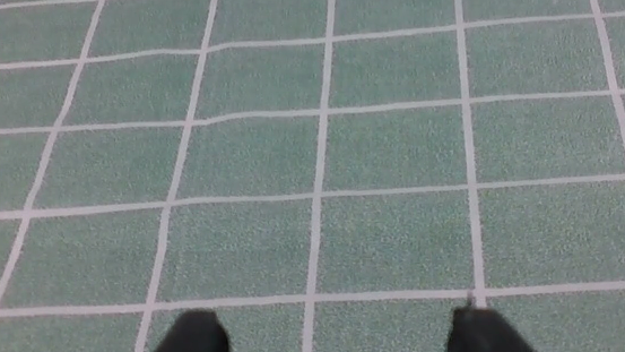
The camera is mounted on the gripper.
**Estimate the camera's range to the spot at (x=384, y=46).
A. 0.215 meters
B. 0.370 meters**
B

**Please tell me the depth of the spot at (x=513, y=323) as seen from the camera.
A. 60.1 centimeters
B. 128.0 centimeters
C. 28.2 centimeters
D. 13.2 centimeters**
C

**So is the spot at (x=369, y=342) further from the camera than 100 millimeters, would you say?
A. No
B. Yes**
B

